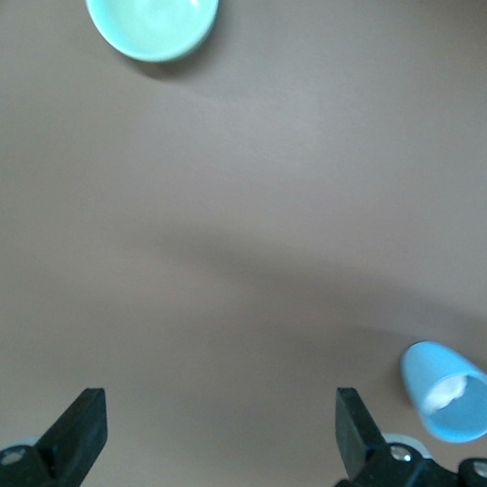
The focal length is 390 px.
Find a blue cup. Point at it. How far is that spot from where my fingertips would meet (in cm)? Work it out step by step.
Where the fingertips would meet: at (222, 396), depth ~ 16.4 cm
Blue cup: at (459, 401), depth ~ 45.6 cm
Forward = object depth - fingertip depth = 45.6 - 16.4 = 29.2 cm
Right of the fingertips ~ 25.9 cm
Down from the fingertips ~ 11.7 cm
Distance = sqrt(forward**2 + right**2 + down**2) = sqrt(29.2**2 + 25.9**2 + 11.7**2) = 40.7 cm
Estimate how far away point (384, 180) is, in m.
0.456
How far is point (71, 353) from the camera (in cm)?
52.4
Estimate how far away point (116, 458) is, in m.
0.549
